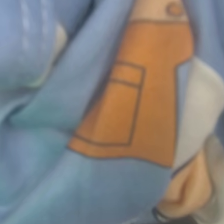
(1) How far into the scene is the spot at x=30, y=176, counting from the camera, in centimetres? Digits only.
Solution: 6
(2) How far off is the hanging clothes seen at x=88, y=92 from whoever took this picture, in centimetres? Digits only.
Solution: 6
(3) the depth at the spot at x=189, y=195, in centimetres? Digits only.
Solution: 7
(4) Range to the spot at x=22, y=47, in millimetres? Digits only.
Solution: 52
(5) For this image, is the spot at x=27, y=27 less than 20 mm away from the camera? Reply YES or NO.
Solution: NO
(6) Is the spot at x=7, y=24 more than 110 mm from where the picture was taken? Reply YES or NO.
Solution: NO
